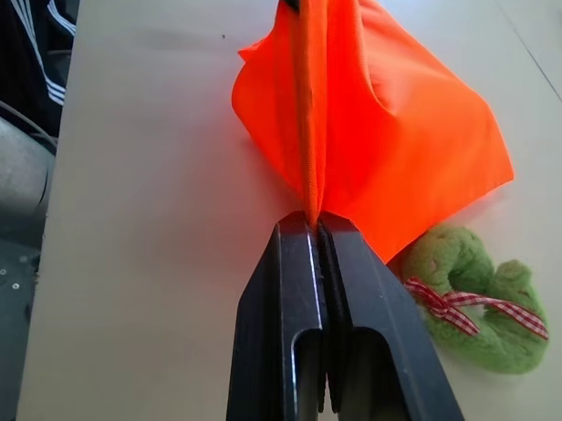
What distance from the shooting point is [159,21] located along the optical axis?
202 millimetres

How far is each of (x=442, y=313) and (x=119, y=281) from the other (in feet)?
0.434

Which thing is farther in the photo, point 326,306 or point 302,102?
point 302,102

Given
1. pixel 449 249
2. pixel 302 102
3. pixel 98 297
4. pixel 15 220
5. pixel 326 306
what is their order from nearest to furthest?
pixel 326 306 < pixel 302 102 < pixel 98 297 < pixel 449 249 < pixel 15 220

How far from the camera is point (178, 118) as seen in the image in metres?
0.174

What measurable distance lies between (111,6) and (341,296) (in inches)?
8.27

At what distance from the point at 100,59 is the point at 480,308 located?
0.701 feet

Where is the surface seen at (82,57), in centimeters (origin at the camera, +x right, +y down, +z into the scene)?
(-9.7, -7.5, 17.4)

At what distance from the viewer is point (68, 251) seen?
131 mm

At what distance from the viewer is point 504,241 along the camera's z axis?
8.42 inches

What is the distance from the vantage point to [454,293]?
6.28 inches

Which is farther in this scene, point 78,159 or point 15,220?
point 15,220

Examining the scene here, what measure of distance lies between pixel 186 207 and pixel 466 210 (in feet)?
0.535

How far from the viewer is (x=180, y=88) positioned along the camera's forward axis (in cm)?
18.3

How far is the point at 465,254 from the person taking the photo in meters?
0.167

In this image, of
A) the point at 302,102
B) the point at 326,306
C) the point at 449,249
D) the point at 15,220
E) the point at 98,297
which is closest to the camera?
the point at 326,306

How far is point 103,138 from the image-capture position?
15.7cm

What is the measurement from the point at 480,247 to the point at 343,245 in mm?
128

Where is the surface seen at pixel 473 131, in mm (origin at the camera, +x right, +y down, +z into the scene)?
(100, -41, 187)

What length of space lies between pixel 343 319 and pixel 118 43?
18.8 centimetres

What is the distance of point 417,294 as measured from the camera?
0.531 feet

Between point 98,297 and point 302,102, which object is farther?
point 98,297

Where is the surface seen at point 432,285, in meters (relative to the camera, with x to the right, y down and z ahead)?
(0.068, 0.034, 0.163)
